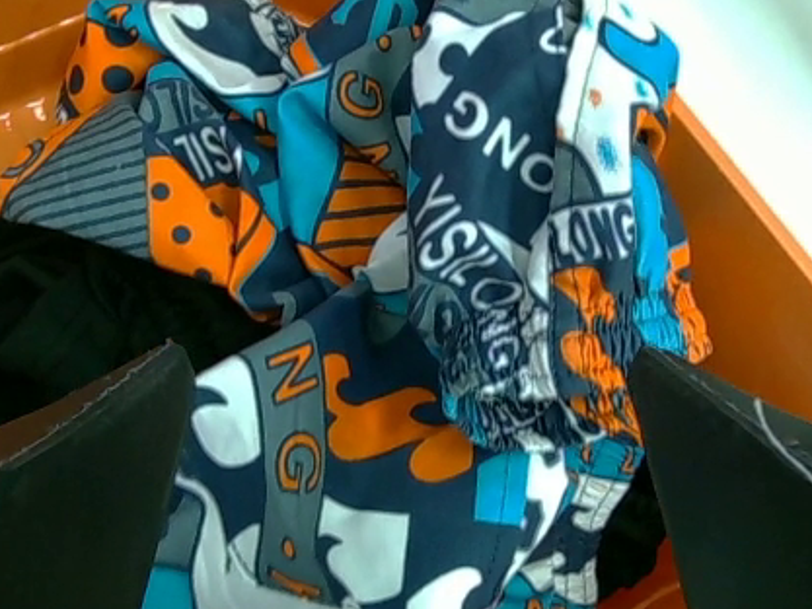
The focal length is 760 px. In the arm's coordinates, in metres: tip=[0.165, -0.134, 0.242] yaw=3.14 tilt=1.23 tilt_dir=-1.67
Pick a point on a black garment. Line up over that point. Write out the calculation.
Black garment: pixel (36, 322)
Spot straight below the gripper: (334, 439)
Gap right in the image ≈ -0.105 m
Gap up in the image ≈ 0.042 m
Image right, in the arm's axes = (cos(yaw), sin(yaw)) = (cos(3.14), sin(3.14)) = (-1.000, 0.002)
Image up, in the arm's axes = (-sin(yaw), cos(yaw)) = (-0.002, -1.000)
Move = gap right × image right + gap up × image up = -0.105 × (-1.000, 0.002) + 0.042 × (-0.002, -1.000) = (0.105, -0.042) m
Target = tip + move = (0.165, -0.134) + (0.105, -0.042) = (0.270, -0.176) m
Distance to move = √(0.105² + (-0.042)²) = 0.113 m
Lined up before the move (within 0.02 m)? 0.113 ≥ 0.02, so no
